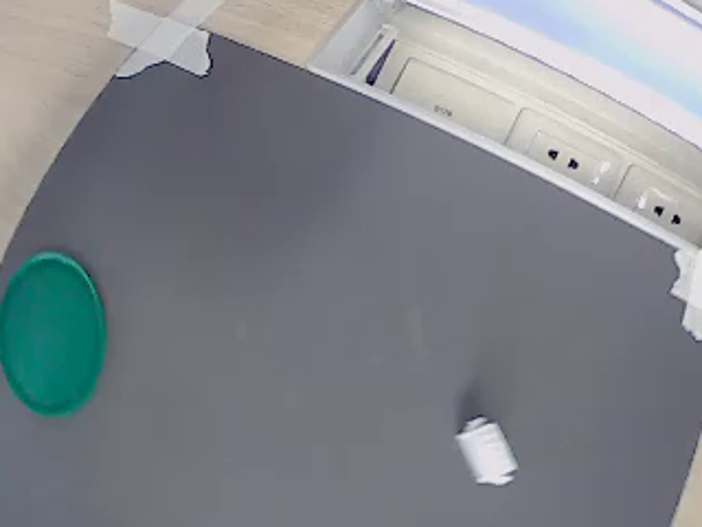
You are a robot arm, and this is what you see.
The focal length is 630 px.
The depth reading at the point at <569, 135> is 40.4 cm.
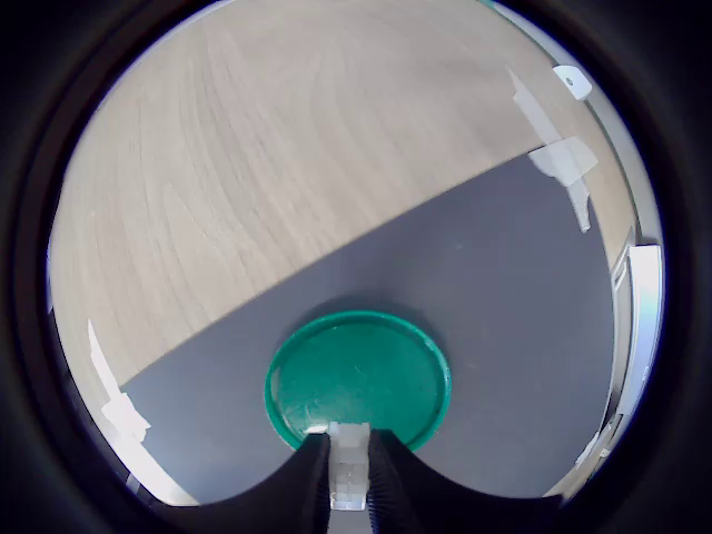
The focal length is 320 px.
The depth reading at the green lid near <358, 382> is 13.6 cm.
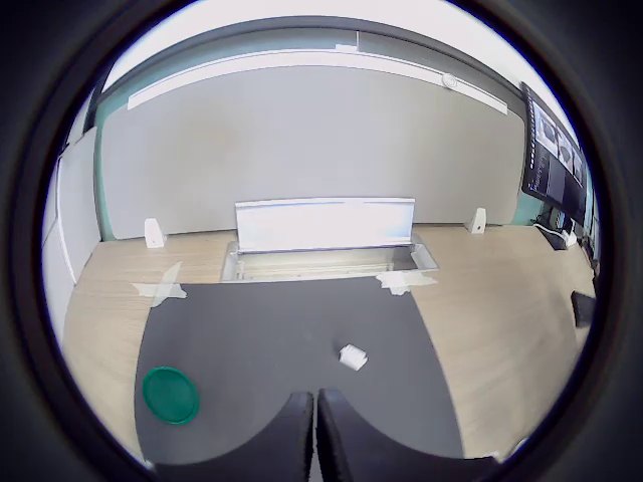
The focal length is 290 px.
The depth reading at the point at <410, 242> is 51.6 cm.
